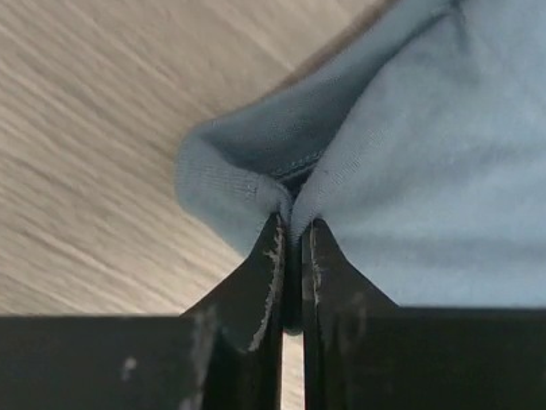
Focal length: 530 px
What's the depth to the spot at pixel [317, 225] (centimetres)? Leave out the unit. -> 13.9
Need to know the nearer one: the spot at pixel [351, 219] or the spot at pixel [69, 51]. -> spot at pixel [69, 51]
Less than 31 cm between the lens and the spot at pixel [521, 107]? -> yes
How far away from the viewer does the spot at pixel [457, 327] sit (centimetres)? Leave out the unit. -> 3.4
